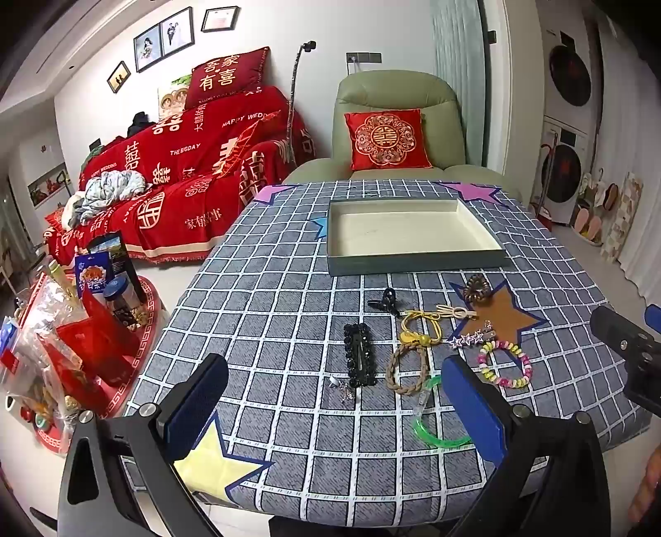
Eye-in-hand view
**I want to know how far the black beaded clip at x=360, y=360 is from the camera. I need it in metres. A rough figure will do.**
0.26 m or so.

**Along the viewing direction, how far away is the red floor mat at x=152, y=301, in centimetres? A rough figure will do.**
Estimated at 67 cm.

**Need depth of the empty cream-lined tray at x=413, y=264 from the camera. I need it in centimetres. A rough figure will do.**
36 cm, roughly.

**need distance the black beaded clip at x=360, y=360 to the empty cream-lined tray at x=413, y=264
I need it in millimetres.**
It comes to 169 mm.

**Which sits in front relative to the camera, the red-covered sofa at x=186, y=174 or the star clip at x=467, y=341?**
Closer: the star clip

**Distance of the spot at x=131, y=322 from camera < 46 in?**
Yes

